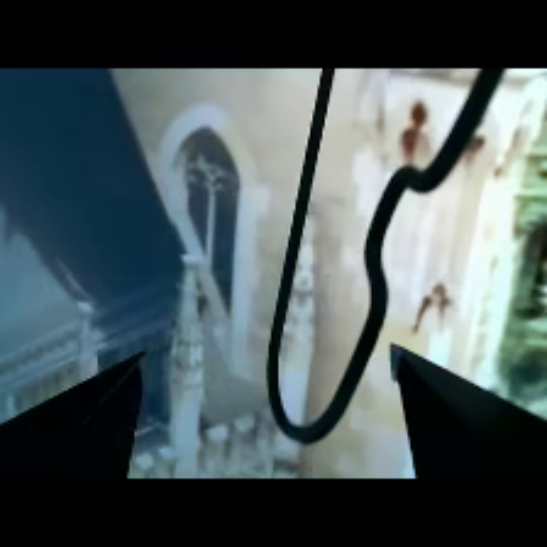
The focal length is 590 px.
Along the camera's viewing axis, the surface at (406, 328) is 204 millimetres out.
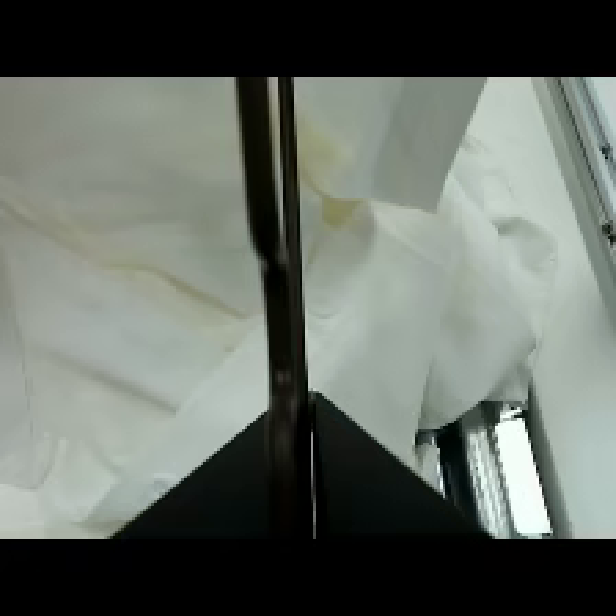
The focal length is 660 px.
Along the camera's viewing axis, the surface at (614, 345) is 373 millimetres out.
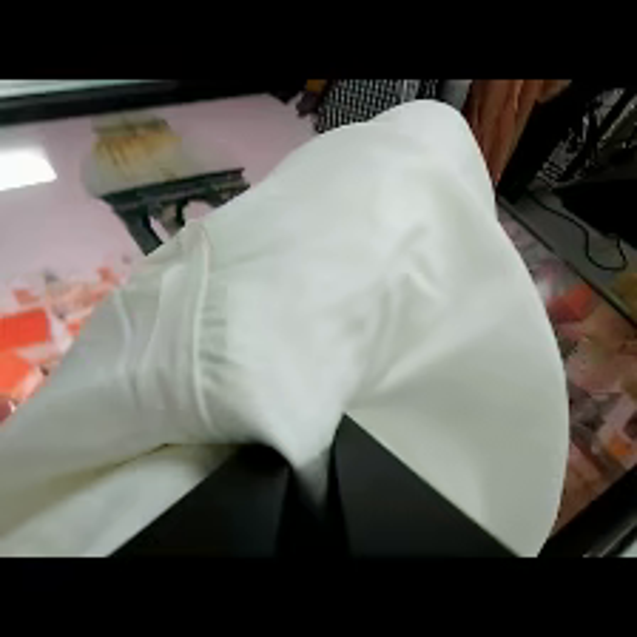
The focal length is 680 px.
Along the camera's viewing axis, the surface at (206, 146) is 938 millimetres out.
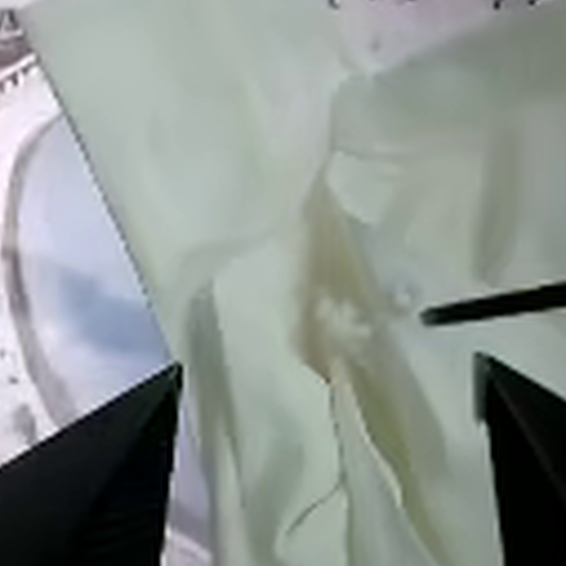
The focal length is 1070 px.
Along the camera's viewing axis, the surface at (447, 95) is 424 millimetres out.
